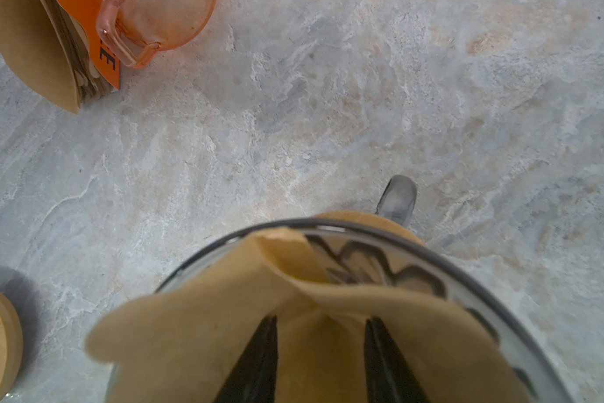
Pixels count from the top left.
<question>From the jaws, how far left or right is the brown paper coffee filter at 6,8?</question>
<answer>Left by 22.7cm</answer>
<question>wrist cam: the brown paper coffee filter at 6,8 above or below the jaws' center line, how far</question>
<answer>Up by 8.8cm</answer>
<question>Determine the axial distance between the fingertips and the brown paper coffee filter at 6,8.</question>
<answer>18.2cm</answer>
